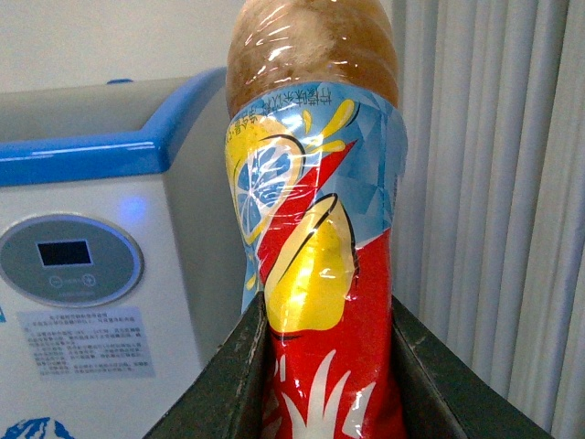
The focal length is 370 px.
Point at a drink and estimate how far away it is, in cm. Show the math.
Position in the image: (315, 141)
Opposite edges: (239, 219), (390, 219)
Span in pixels = 390 - 239 = 151 px
Real span ≈ 3.7 cm
Distance = focal length × real span / span in pixels = 370 × 3.7 / 151 = 9.1 cm
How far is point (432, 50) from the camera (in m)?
0.578
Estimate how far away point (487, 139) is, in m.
0.477
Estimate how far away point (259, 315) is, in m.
0.081
